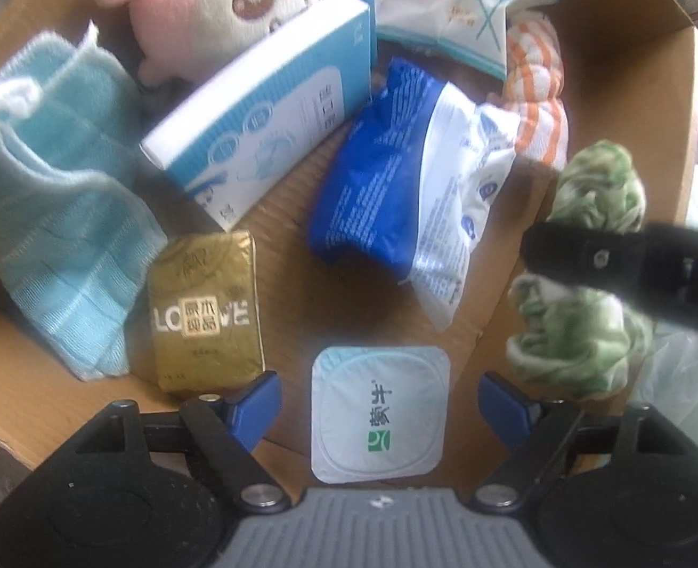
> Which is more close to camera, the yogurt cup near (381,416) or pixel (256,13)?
Pixel (256,13), it seems.
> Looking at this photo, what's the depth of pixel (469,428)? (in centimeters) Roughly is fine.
Estimated at 20 cm.
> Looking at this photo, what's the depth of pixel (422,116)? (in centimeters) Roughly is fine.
Maybe 16 cm.
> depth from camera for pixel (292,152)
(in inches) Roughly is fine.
About 7 in.
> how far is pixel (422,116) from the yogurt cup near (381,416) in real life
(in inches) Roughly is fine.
I get 5 in.
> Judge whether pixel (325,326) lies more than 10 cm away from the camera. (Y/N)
Y.
